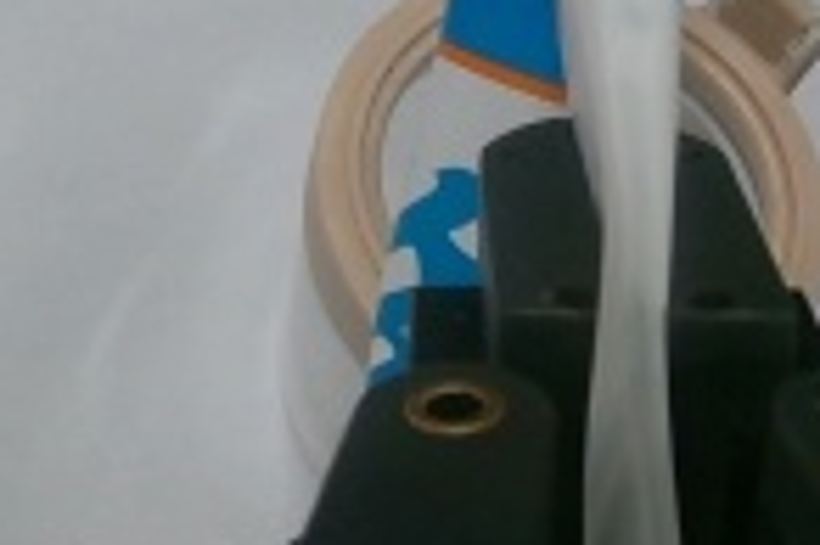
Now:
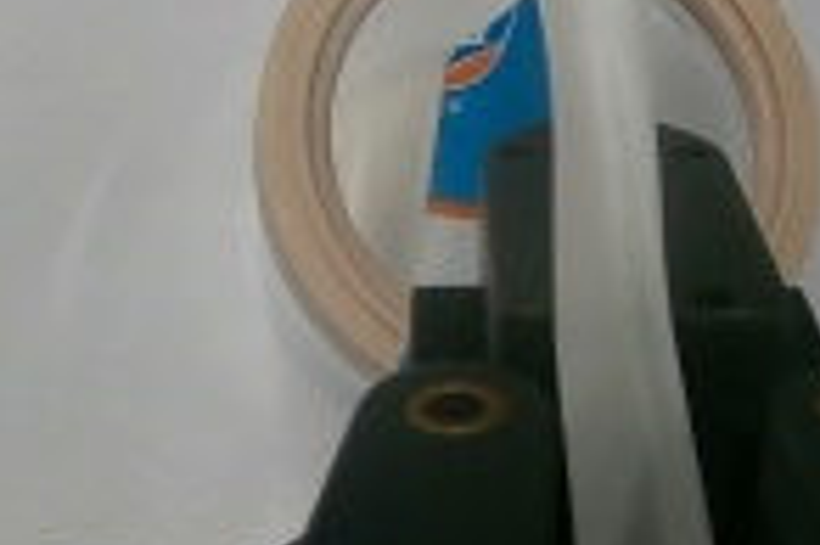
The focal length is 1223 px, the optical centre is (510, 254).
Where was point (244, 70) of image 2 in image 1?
[281, 203]
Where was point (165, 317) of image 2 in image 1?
[185, 422]
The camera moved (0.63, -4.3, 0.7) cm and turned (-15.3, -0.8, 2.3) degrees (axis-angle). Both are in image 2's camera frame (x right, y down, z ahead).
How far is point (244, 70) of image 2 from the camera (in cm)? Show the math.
In image 1: (281, 203)
Lens distortion: small
Corrected for the turn = (281, 203) rotated by (15.3, 0.8, -2.3) degrees = (280, -126)
Parallax in y = -126 − 70 = -196 px
Pixels from centre = -126 − 254 = -380 px
Depth = (focal length × move down − pixels from centre × move ahead) / parallax = (1223 × (-4.3) − (-380) × 0.7) / (-196) = (-5258.9 − (-266)) / (-196) = -4992.9 / (-196) = 25.5 cm
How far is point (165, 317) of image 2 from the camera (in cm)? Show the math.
In image 1: (185, 422)
Lens distortion: small
Corrected for the turn = (185, 422) rotated by (15.3, 0.8, -2.3) degrees = (204, 106)
Parallax in y = 106 − 317 = -211 px
Pixels from centre = 106 − 254 = -148 px
Depth = (focal length × move down − pixels from centre × move ahead) / parallax = (1223 × (-4.3) − (-148) × 0.7) / (-211) = (-5258.9 − (-103.6)) / (-211) = -5155.3 / (-211) = 24.4 cm
